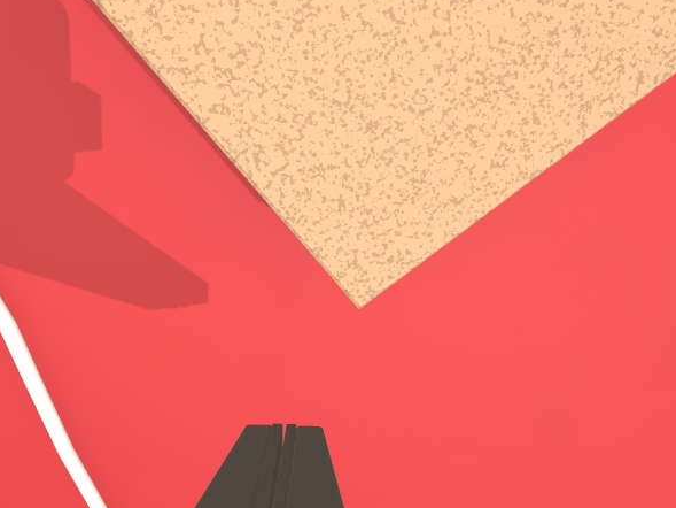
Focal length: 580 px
Which is the far one, the spot at 7,12 or the spot at 399,291?
(a) the spot at 7,12
(b) the spot at 399,291
Answer: (b) the spot at 399,291
Can you tell me which is farther away, the spot at 91,210 or the spot at 472,324?
(a) the spot at 91,210
(b) the spot at 472,324
Answer: (b) the spot at 472,324
camera to the spot at 242,376 distance pls
(a) 1 inch
(b) 2 inches
(c) 7 inches
(d) 4 inches
Answer: (c) 7 inches
What's the range from the camera to the spot at 416,478?
(a) 12 inches
(b) 8 inches
(c) 17 inches
(d) 26 inches
Answer: (b) 8 inches
If I'm looking through this camera, how far away is the spot at 472,464?
(a) 4 inches
(b) 8 inches
Answer: (b) 8 inches
